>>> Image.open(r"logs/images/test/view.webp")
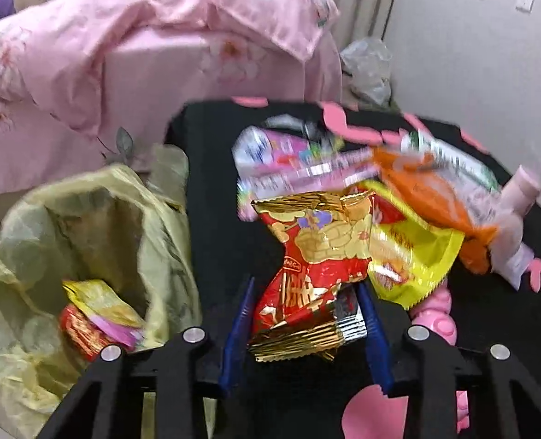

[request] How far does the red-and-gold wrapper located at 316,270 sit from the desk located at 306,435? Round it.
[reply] around 10 centimeters
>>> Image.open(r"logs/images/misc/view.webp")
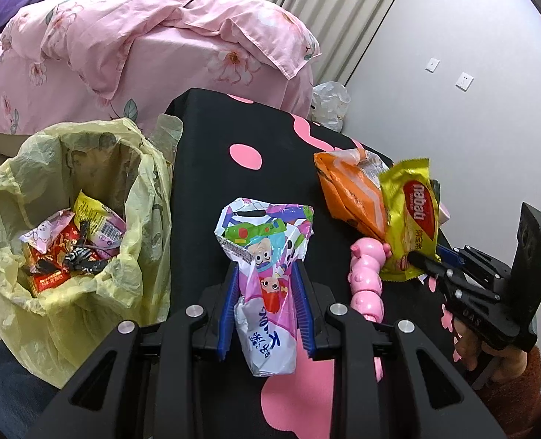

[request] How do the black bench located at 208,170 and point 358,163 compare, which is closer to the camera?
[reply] the black bench located at 208,170
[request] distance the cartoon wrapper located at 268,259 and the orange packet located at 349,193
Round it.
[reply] around 14 centimeters
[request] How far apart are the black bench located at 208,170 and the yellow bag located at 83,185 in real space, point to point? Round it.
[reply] around 18 centimeters
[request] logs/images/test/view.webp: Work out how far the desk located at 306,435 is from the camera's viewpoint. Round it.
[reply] around 12 centimeters
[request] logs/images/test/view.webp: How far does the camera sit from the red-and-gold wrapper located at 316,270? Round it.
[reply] around 11 centimeters
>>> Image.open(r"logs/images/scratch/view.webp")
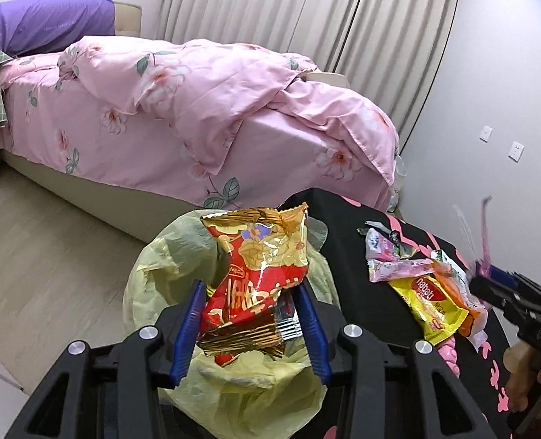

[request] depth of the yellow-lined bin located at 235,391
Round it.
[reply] around 17 centimeters
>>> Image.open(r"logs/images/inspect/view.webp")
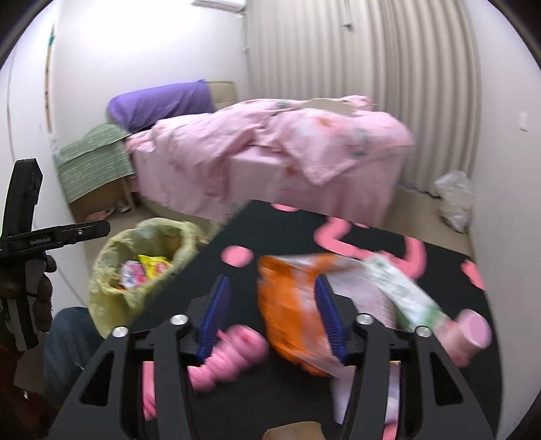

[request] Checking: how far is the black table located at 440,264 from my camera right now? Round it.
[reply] around 29 centimeters
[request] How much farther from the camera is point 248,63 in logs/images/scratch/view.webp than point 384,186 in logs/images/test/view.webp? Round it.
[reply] 30 centimeters
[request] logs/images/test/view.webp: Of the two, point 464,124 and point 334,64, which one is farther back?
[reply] point 464,124
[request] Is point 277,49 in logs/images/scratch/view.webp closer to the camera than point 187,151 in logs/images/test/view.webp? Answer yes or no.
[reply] no
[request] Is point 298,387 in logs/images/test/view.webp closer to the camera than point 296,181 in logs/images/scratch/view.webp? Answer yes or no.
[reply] yes
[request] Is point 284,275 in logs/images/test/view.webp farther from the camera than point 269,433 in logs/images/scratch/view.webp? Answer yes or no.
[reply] no
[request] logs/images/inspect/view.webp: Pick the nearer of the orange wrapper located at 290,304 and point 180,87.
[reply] the orange wrapper located at 290,304
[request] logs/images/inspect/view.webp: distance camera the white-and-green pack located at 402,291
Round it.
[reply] around 22 centimeters
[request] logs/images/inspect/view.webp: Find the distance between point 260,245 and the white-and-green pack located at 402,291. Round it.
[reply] around 23 centimeters
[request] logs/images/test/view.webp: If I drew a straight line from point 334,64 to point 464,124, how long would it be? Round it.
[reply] around 85 centimeters
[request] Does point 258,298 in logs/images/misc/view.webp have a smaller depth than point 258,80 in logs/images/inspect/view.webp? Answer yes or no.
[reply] yes
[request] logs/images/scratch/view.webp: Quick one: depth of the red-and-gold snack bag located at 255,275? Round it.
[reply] around 11 centimeters
